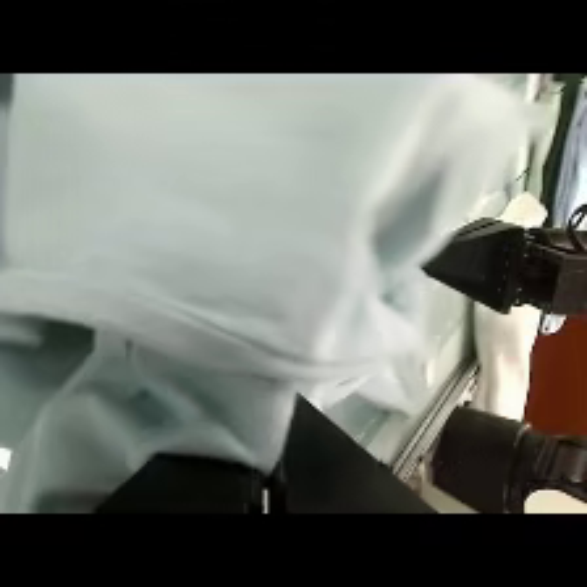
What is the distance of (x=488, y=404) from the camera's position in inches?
29.09

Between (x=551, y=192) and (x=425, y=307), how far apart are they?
37.9 centimetres

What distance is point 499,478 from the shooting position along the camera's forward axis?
0.589 meters

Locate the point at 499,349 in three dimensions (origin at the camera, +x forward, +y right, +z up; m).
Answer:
(0.717, 0.257, -0.053)

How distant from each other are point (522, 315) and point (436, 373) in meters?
0.163

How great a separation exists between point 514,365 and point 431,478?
0.655 ft

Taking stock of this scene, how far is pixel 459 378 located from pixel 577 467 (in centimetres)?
16.9

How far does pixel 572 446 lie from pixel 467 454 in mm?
94

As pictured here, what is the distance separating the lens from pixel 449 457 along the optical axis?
62.2cm

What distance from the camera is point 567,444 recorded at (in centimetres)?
58.1

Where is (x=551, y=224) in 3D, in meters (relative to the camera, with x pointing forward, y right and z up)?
(0.833, 0.368, 0.106)

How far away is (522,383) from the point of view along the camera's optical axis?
74.7cm

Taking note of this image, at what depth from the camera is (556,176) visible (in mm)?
823

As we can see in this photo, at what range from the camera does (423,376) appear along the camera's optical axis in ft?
1.971

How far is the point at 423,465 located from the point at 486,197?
291 millimetres

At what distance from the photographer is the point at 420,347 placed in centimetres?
57.9

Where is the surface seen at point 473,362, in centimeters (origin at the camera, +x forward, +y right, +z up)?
(72.8, 23.1, -6.9)

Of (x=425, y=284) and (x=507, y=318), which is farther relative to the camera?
(x=507, y=318)

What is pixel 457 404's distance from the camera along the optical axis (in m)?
0.673
